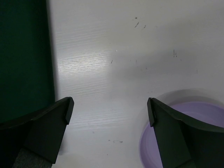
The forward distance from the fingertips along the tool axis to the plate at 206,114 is 43 mm.
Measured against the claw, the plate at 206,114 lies right.
